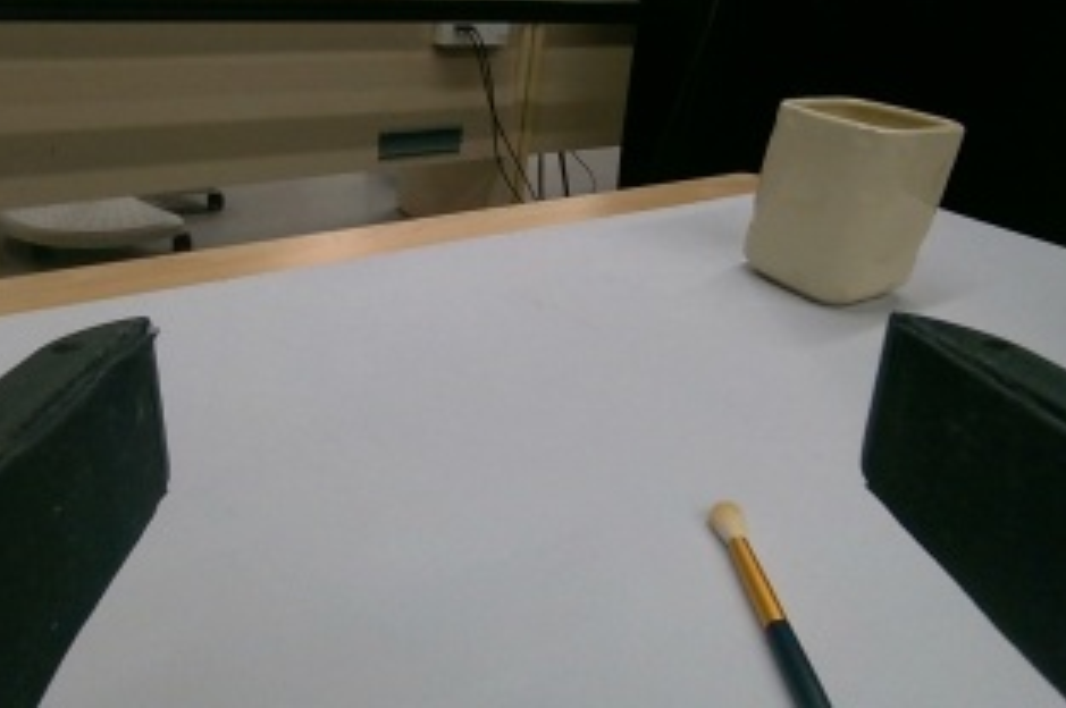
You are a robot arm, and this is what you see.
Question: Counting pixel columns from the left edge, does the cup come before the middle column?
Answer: no

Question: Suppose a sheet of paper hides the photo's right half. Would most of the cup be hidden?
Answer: yes

